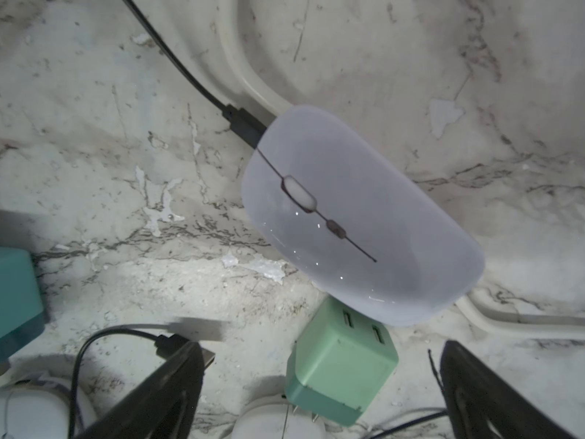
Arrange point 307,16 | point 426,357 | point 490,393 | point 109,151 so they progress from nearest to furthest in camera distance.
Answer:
point 490,393 → point 307,16 → point 109,151 → point 426,357

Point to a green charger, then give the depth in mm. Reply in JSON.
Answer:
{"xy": [339, 375], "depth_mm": 110}

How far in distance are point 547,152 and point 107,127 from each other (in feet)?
0.653

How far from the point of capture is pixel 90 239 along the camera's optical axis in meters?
0.130

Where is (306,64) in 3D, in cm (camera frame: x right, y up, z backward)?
(0.7, 5.9, -10.1)

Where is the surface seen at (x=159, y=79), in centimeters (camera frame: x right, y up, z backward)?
(-5.4, 5.4, -10.7)

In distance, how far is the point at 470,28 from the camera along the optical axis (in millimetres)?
93

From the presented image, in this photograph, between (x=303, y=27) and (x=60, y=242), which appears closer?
(x=303, y=27)

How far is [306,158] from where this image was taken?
3.43 inches

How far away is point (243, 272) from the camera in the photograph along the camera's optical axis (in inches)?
5.13

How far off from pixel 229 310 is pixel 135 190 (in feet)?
0.237

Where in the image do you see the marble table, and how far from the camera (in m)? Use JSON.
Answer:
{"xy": [114, 152], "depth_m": 0.117}

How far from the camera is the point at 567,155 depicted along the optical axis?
0.103 m

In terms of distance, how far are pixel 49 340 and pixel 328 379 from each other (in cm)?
15.4

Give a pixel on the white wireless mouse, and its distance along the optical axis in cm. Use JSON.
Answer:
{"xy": [358, 216], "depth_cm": 8.8}

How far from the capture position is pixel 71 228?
12.9 cm

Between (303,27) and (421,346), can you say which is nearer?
(303,27)

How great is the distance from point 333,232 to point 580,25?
0.129 meters

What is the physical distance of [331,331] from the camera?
105 millimetres

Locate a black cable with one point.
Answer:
[244, 123]

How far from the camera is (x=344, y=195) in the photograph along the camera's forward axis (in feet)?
0.287
